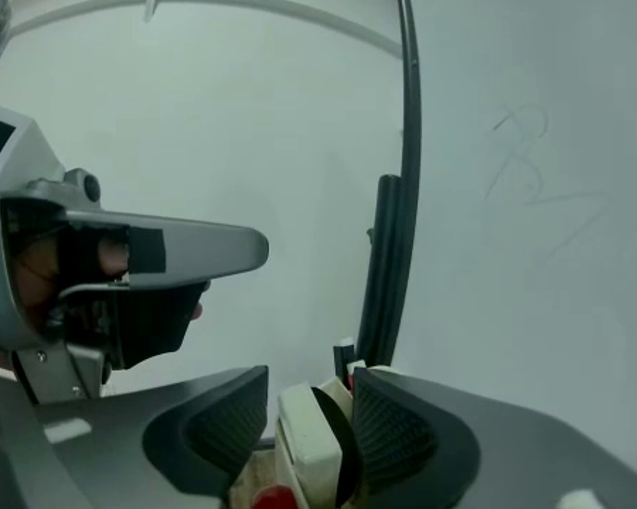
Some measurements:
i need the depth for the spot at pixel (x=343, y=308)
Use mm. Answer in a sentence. The range from the camera to the spot at pixel (x=343, y=308) is 839 millimeters.
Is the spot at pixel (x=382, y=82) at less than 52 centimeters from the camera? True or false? false
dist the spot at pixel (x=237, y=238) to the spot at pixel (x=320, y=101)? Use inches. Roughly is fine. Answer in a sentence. Taking depth into account, the spot at pixel (x=237, y=238) and the spot at pixel (x=320, y=101) are 34 inches apart.
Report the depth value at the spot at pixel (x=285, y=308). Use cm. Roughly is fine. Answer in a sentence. From where the picture was taken, the spot at pixel (x=285, y=308) is about 76 centimeters away.
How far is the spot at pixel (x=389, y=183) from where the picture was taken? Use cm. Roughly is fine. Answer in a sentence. The spot at pixel (x=389, y=183) has a depth from the camera of 17 centimeters.
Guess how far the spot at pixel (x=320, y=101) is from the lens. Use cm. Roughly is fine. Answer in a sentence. The camera is separated from the spot at pixel (x=320, y=101) by 74 centimeters.
